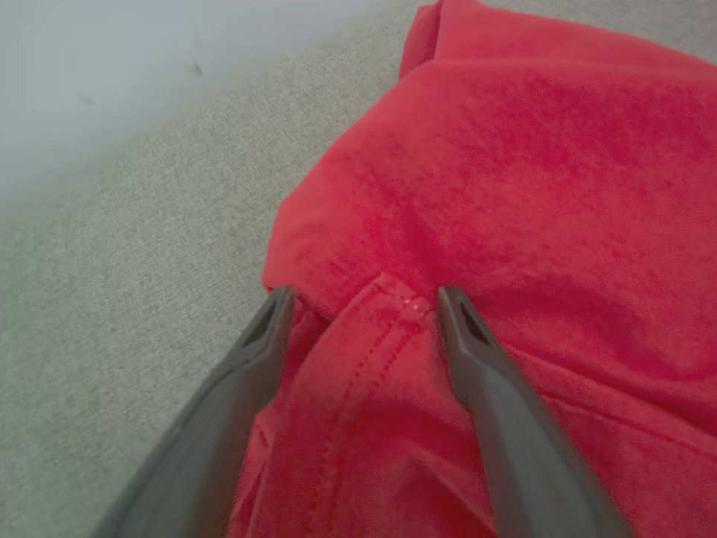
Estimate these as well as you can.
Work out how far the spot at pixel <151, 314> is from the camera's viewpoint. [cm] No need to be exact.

about 15cm

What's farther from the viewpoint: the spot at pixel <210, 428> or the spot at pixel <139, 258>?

the spot at pixel <139, 258>

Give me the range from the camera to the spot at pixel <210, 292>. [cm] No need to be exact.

about 15cm

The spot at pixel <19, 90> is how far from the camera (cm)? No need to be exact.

about 23cm

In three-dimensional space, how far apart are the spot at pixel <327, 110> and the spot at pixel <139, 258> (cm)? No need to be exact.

about 11cm

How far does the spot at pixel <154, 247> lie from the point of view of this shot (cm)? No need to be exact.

about 16cm

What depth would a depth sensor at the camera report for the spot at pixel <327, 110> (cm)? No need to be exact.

about 18cm

